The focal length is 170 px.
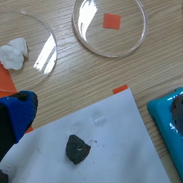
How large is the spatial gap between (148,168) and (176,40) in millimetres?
172

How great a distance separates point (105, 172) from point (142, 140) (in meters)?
0.057

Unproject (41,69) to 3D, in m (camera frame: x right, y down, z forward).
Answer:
(-0.057, -0.025, 0.186)

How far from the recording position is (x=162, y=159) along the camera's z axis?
19.7 centimetres

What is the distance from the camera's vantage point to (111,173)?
0.594 ft

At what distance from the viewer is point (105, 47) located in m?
0.207

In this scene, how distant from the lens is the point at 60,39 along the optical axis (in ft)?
0.647

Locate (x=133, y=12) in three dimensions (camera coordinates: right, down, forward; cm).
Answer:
(5.6, -10.5, 22.6)

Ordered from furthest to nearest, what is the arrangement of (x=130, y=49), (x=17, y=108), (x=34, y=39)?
1. (x=130, y=49)
2. (x=34, y=39)
3. (x=17, y=108)

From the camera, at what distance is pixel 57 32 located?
198 millimetres

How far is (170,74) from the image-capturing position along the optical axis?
0.724 feet

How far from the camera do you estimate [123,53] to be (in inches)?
8.32

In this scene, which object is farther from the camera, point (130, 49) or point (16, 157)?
point (130, 49)

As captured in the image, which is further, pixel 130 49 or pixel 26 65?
pixel 130 49

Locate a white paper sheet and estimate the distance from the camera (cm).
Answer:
(118, 170), 18.3 cm

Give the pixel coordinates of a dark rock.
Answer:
(77, 148)

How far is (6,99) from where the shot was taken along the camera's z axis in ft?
0.292

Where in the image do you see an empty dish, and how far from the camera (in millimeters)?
(135, 35), 220 millimeters

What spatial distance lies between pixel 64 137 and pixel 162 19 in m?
0.204

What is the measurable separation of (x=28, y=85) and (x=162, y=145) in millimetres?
172
